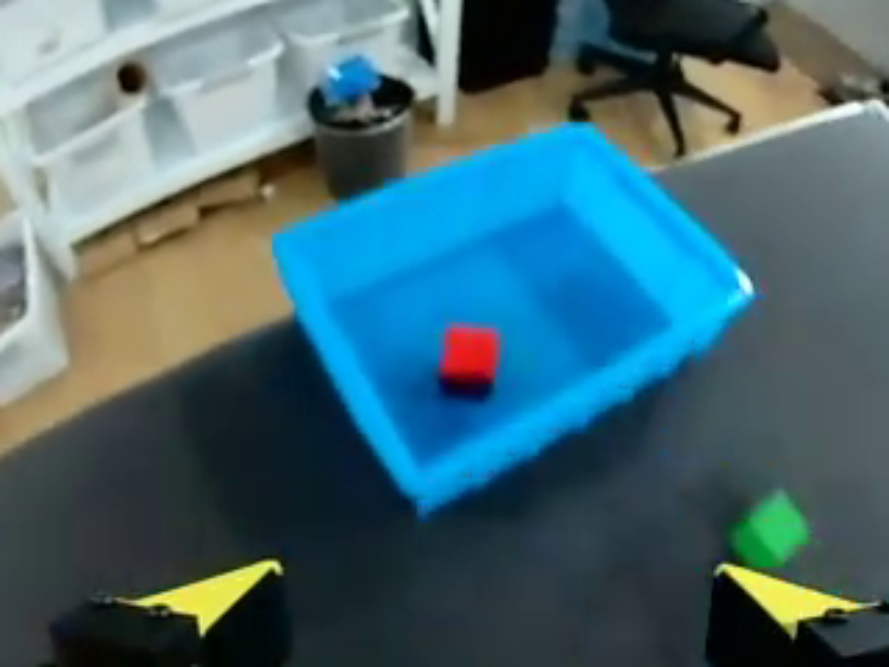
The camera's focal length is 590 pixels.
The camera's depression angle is 56°.
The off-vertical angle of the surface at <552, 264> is 87°.
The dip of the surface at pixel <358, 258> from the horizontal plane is 86°.
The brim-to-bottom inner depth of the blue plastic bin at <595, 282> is 6.9 cm.
